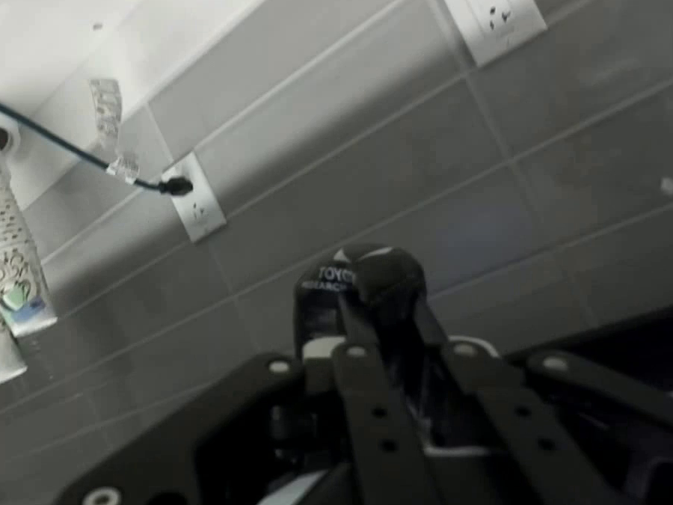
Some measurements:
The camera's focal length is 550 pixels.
(1) Depth to the point at (x=28, y=471), please. Measure in m. Digits only.
Solution: 1.049
(2) depth check: the black lid @ (x=371, y=284) vs the point at (x=532, y=94), which is farther
Solution: point at (x=532, y=94)
(3) dist the black lid @ (x=371, y=284) to the point at (x=131, y=363)? Measure in m. Digits only.
Solution: 0.788
(4) In this image, which is closer: the point at (x=195, y=154) or the point at (x=131, y=363)?
Solution: point at (x=195, y=154)
(5) Distance of the point at (x=75, y=420) relative to the point at (x=195, y=154)? Measure in m. Digits only.
Solution: 0.557
(6) How distant is the point at (x=290, y=422) from the point at (x=530, y=277)? Measure in m. Digits only.
Solution: 0.505
(7) Find the distance between the point at (x=532, y=94) and the point at (x=28, y=471). Measure in m. Digits only.
Solution: 1.119
